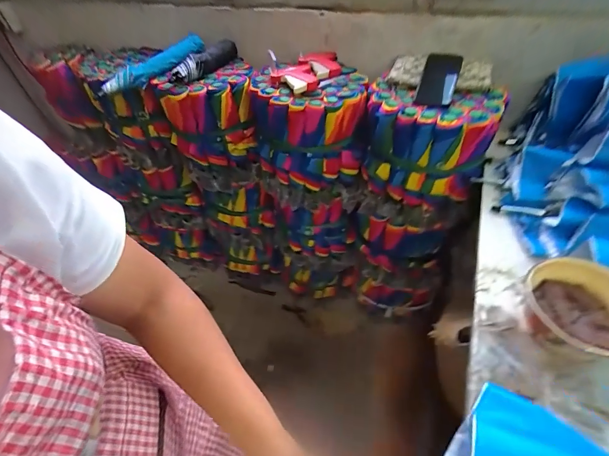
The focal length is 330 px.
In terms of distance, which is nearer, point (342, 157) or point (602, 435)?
point (602, 435)

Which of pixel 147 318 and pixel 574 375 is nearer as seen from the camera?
pixel 147 318

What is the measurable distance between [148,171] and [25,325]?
1064 mm

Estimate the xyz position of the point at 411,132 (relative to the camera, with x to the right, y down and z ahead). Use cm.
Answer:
(22.3, -20.0, 68.8)

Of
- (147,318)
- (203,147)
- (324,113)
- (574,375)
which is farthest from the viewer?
(203,147)

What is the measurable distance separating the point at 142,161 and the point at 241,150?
39.0 cm

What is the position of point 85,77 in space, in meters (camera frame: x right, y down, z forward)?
(-0.639, -0.438, 0.960)

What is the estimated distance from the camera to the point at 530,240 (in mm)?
584

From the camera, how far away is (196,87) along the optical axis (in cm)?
85.1

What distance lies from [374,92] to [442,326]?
0.572 meters

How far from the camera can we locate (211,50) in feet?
3.351

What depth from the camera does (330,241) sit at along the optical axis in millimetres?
1062

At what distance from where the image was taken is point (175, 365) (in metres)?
0.357

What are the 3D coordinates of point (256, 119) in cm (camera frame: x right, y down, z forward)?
(-13.0, -29.1, 88.7)

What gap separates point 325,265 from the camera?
1.148m

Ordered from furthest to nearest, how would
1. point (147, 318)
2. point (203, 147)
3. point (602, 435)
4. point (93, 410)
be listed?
1. point (203, 147)
2. point (602, 435)
3. point (147, 318)
4. point (93, 410)

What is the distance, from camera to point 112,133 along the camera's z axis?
3.600 ft

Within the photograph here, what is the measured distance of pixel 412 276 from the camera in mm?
1100

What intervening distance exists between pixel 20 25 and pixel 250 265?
1236 millimetres

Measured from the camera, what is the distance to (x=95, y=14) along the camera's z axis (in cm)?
115.8

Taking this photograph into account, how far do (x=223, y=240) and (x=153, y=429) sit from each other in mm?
957

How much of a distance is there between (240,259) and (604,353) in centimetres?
114.2

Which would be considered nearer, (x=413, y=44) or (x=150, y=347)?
(x=150, y=347)
